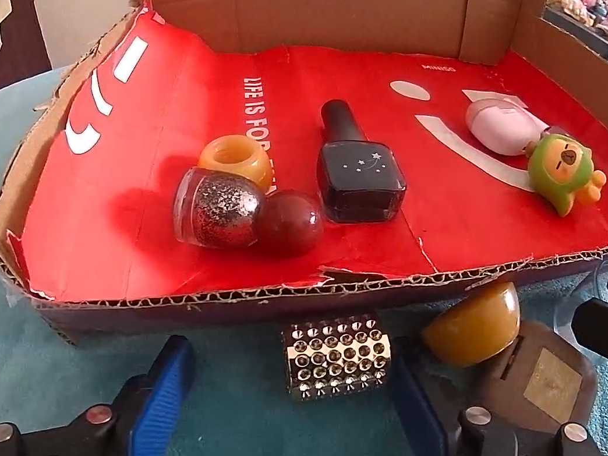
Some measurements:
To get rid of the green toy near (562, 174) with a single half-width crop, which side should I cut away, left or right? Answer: right
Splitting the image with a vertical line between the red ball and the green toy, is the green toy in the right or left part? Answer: right
